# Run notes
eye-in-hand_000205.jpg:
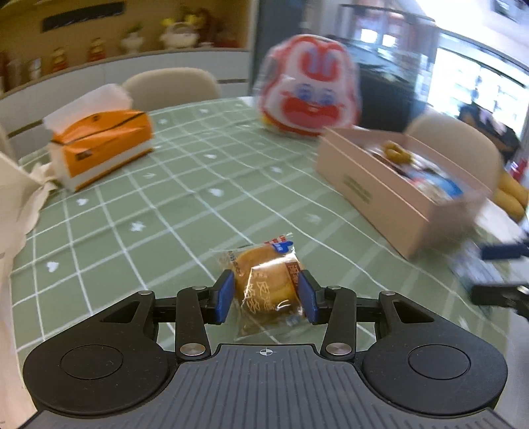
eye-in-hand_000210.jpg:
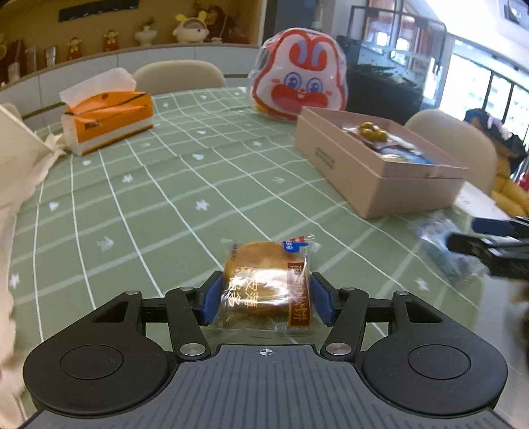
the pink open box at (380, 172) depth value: 21.6 centimeters
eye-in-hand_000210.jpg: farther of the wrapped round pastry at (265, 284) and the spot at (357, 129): the spot at (357, 129)
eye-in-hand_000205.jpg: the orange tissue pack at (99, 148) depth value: 26.8 centimeters
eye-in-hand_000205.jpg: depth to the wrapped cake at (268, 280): 14.0 centimeters
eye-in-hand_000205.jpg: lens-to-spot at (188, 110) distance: 48.8 centimeters
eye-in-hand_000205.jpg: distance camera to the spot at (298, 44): 37.0 centimeters
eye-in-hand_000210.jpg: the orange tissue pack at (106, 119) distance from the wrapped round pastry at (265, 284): 35.8 centimeters
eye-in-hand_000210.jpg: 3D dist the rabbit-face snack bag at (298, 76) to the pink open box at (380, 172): 32.7 centimeters
